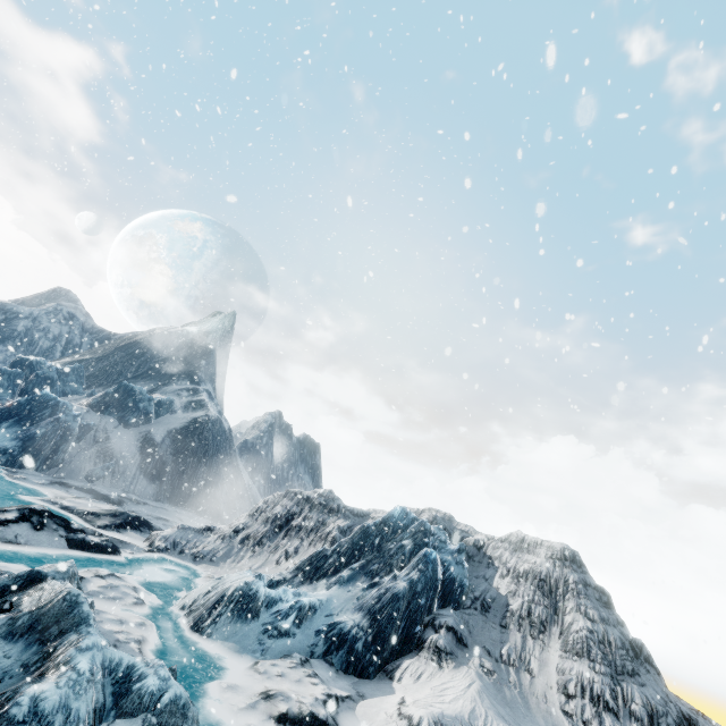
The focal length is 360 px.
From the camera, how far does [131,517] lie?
63.5 feet

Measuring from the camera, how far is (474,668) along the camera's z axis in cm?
1038

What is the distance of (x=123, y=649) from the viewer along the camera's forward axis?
7410 millimetres

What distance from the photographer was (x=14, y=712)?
448cm

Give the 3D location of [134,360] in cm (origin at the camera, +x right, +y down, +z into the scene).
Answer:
(-3418, -42, 5428)

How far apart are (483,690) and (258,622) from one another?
638 centimetres

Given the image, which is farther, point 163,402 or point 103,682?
point 163,402

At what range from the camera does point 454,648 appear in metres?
11.0

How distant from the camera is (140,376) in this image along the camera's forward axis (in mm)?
53000

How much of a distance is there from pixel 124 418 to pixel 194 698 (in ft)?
124

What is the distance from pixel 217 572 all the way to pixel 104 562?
15.8 feet

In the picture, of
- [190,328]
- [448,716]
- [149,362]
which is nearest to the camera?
[448,716]

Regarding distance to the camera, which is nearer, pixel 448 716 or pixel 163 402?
pixel 448 716

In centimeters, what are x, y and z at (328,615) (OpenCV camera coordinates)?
(-110, 806, 1159)

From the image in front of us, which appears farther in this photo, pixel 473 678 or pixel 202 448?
pixel 202 448

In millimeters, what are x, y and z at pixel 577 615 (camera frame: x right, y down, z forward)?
(7097, 8333, 11984)

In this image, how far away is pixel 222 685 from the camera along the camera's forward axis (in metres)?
7.50

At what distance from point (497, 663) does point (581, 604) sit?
12.5ft

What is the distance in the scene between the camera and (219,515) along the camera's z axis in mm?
36844

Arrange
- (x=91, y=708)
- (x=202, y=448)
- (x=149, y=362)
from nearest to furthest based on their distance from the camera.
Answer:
(x=91, y=708)
(x=202, y=448)
(x=149, y=362)

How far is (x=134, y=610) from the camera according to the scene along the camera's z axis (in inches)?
382

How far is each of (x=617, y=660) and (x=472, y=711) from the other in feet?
17.7

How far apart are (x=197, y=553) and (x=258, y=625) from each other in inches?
343
